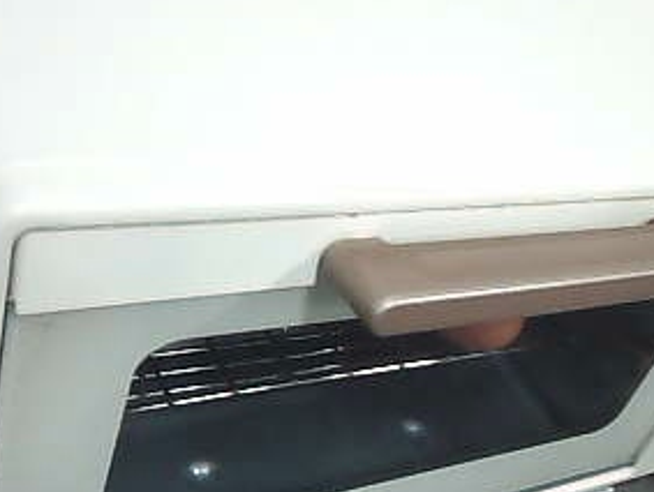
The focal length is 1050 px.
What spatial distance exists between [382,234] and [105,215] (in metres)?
0.074

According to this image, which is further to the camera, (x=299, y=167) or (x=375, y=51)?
(x=375, y=51)

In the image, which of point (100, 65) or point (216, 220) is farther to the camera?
point (100, 65)

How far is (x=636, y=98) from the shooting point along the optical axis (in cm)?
36.4

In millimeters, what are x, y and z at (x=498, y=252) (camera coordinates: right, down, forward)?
(47, 2, 287)

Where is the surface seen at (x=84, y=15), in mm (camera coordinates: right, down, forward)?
(-62, -59, 290)

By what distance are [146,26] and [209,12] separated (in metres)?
0.025

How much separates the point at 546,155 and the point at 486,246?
0.133 ft

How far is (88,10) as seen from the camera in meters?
0.293

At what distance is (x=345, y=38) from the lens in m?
0.329

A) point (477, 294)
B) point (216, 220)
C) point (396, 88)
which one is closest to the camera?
point (216, 220)

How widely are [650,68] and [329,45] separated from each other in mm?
137

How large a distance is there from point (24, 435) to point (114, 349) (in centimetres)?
3.2

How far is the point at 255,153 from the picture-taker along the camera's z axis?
263mm

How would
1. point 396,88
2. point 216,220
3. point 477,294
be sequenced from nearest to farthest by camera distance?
1. point 216,220
2. point 477,294
3. point 396,88

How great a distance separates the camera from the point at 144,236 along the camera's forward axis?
240 millimetres

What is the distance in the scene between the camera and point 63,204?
0.749ft

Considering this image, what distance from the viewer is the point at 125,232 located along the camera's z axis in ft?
0.777

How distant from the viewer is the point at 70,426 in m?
0.275

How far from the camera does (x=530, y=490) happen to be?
0.440 meters

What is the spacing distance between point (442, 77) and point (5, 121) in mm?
138

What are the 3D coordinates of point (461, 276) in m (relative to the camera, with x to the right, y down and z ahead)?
(0.035, 0.008, 0.272)
